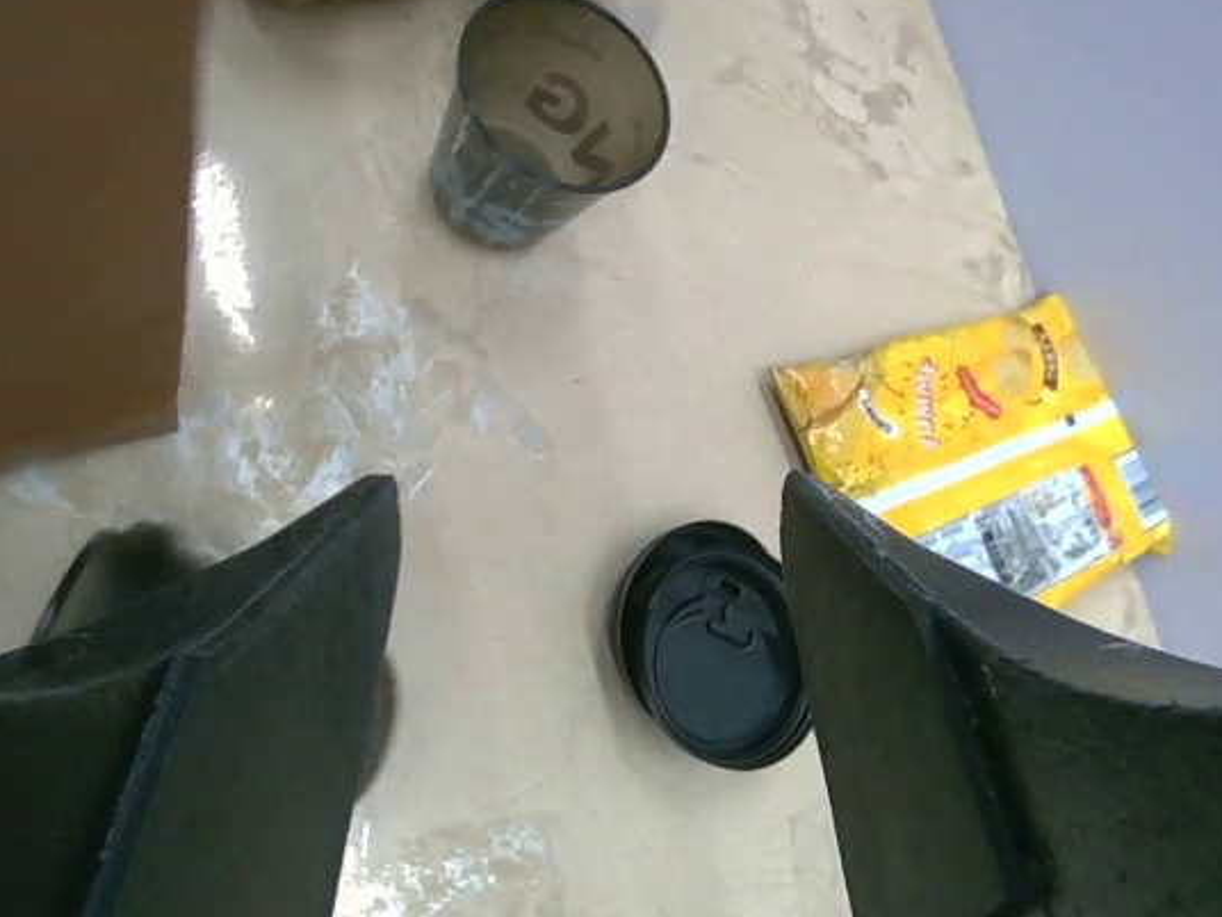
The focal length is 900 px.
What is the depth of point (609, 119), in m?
0.392
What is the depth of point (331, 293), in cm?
37.9
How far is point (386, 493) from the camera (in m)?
0.141
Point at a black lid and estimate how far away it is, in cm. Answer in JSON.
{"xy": [714, 648], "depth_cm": 38.3}
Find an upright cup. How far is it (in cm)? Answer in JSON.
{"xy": [550, 112], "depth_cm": 41.2}
